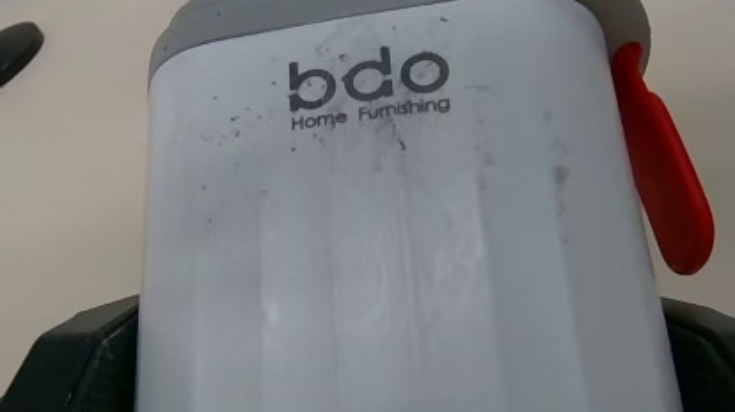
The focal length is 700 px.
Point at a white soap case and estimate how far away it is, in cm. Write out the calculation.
Position in the image: (402, 240)
Opposite edges: (141, 293), (655, 293)
Span in the image = 655 - 141 = 514 px
Physical span ≈ 5.7 cm
Distance from the camera = focal length * physical span / span in the image = 700 * 5.7 / 514 = 7.8 cm
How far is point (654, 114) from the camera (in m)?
0.092
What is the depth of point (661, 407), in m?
0.069
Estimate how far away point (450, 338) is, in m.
0.068
